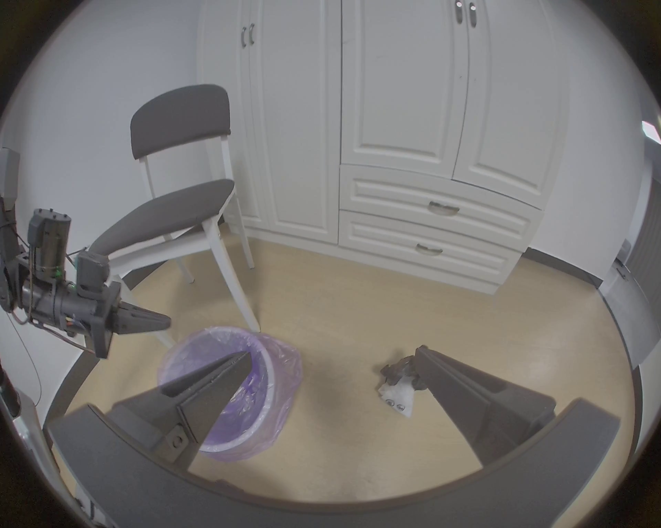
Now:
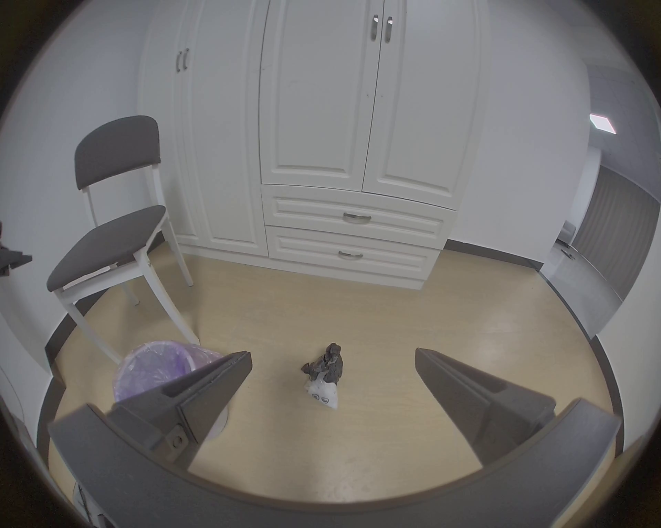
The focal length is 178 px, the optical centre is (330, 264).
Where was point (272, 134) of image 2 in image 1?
[356, 111]
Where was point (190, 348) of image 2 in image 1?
[262, 338]
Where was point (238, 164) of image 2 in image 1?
[315, 142]
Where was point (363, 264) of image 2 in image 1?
[441, 261]
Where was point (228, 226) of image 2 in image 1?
[296, 208]
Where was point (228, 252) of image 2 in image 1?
[292, 237]
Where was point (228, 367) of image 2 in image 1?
on the gripper
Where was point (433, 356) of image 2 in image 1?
on the gripper
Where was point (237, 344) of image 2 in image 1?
[302, 336]
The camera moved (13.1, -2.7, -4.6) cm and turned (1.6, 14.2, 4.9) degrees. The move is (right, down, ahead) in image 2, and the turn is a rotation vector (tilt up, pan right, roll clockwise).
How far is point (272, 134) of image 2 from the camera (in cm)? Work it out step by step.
In image 1: (356, 111)
Lens distortion: too large to triangulate
Estimated depth ≈ 53.9 cm
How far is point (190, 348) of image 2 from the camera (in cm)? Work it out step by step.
In image 1: (262, 338)
Lens distortion: too large to triangulate
Estimated depth ≈ 31.9 cm
